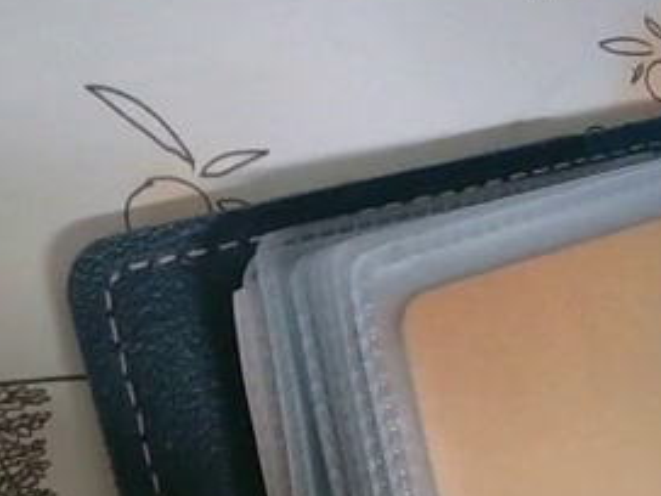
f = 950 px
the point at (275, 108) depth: 10 cm.
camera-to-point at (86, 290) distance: 9 cm.
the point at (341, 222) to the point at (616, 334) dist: 3 cm.
